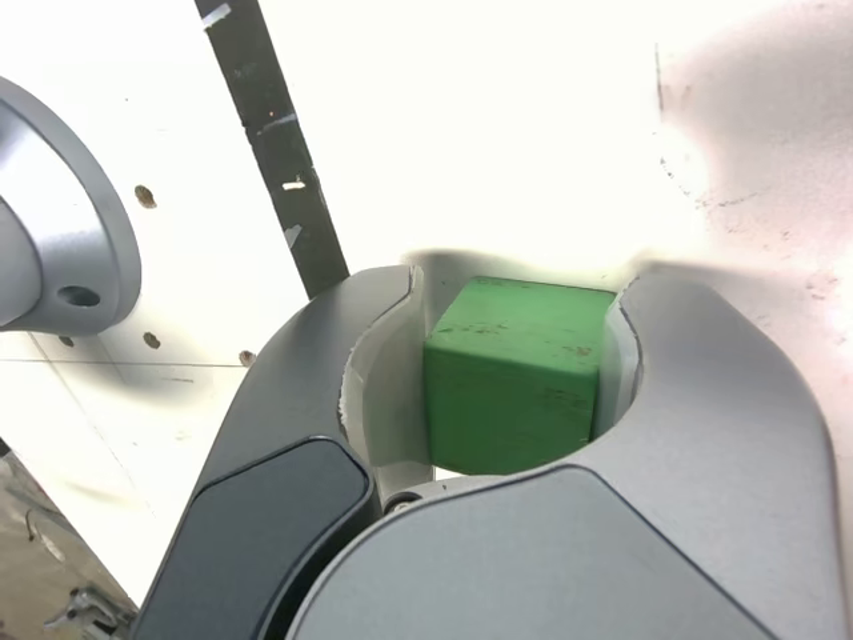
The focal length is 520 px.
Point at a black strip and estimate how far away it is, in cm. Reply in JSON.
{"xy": [237, 36], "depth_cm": 13.9}
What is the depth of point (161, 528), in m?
0.324
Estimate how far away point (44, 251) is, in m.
0.183
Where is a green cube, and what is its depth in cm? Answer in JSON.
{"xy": [513, 350], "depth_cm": 11.4}
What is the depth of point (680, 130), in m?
0.115
